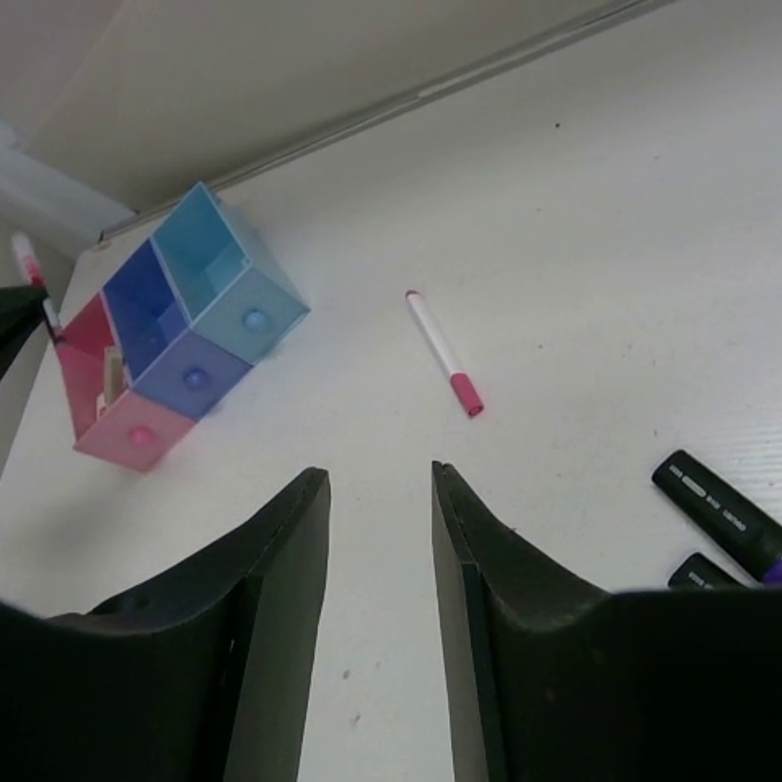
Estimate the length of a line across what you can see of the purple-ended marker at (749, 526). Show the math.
True size: about 2.7 cm
Edge pixels: (727, 553), (763, 511)
Apparent size = sqrt((763 - 727)^2 + (553 - 511)^2) = 55 px
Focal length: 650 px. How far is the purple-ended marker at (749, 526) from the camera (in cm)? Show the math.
Depth = focal length * true size / apparent size = 650 * 2.7 / 55 = 31.9 cm
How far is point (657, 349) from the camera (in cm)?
38.2
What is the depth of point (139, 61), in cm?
66.3
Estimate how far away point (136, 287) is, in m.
0.649
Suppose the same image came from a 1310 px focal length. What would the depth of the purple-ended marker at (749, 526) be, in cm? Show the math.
Depth = focal length * true size / apparent size = 1310 * 2.7 / 55 = 64.3 cm
